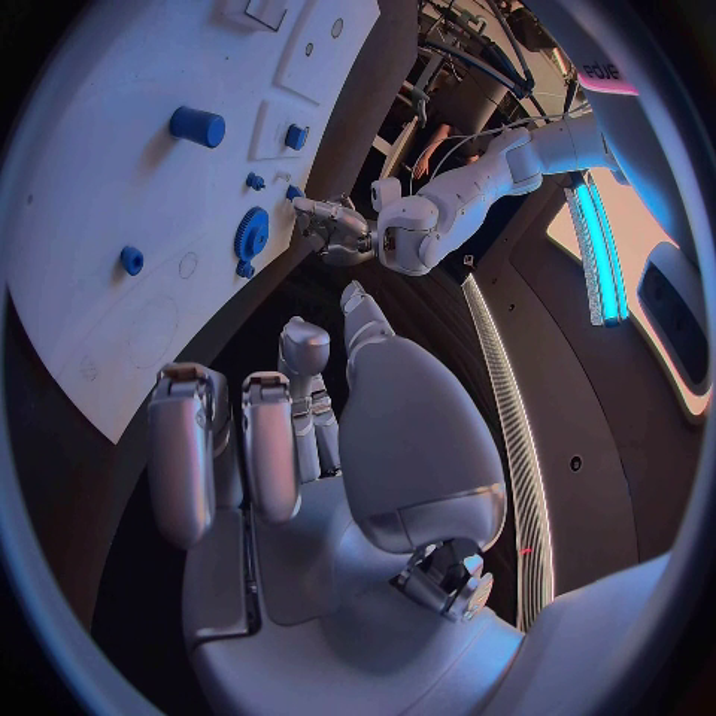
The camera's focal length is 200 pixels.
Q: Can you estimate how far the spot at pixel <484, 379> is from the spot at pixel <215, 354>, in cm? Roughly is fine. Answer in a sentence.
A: The segment joining the spot at pixel <215, 354> and the spot at pixel <484, 379> has a length of 186 centimetres.
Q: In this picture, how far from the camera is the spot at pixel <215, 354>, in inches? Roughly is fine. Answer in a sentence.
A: The distance from the camera to the spot at pixel <215, 354> is 12 inches.
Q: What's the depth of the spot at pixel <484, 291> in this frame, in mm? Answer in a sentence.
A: The camera is separated from the spot at pixel <484, 291> by 2102 millimetres.
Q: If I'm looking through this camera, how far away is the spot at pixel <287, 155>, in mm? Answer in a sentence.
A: The estimated depth of the spot at pixel <287, 155> from the camera is 194 millimetres.
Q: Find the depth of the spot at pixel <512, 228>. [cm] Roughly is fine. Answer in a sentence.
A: The distance between the lens and the spot at pixel <512, 228> is 196 centimetres.
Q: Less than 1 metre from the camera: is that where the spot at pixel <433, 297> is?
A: no
